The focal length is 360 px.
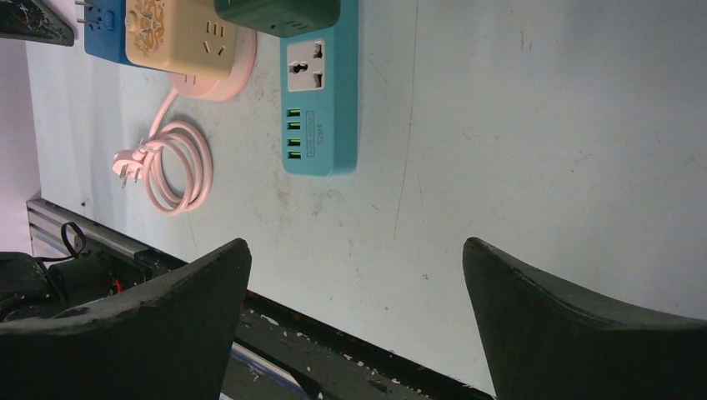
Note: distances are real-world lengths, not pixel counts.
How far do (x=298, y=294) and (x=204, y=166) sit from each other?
16.3 centimetres

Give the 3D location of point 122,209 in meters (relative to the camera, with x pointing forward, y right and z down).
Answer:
(0.479, -0.316, 0.012)

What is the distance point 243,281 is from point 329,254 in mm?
164

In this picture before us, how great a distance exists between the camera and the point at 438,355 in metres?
0.26

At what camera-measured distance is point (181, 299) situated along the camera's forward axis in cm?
9.3

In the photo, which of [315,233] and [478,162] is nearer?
[478,162]

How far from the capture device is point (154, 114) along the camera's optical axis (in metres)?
0.41

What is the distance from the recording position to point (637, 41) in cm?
18.1

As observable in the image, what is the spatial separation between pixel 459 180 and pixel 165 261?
1.240 ft

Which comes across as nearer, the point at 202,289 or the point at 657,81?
the point at 202,289

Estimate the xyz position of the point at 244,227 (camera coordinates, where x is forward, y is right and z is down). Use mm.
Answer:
(356, -111, 26)

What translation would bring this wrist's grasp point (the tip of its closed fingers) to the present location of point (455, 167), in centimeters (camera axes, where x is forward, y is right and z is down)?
(8.9, 6.7, -4.0)

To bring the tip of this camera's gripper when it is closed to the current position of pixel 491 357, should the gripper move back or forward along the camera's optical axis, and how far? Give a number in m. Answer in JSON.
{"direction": "back", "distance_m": 0.032}

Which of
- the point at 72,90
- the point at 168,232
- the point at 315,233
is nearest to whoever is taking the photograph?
the point at 315,233

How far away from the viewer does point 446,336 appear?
0.26 metres

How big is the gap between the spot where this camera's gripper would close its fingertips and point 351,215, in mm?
139

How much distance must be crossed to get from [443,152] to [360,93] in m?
0.08

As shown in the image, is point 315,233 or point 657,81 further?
point 315,233

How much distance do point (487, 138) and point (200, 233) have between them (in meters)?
0.32

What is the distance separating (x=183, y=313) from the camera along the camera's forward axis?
3.69 inches

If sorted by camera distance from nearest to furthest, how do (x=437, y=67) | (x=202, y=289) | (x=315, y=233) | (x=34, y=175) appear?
(x=202, y=289), (x=437, y=67), (x=315, y=233), (x=34, y=175)

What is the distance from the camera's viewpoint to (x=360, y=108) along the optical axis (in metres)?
0.27

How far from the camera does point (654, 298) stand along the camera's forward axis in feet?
0.63

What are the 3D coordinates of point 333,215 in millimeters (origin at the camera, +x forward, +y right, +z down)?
(297, -19, 12)

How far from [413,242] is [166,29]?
225 millimetres

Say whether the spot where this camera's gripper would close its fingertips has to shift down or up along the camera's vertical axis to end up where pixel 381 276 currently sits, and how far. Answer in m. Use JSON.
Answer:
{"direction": "down", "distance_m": 0.041}

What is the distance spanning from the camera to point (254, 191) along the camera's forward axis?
1.121 ft
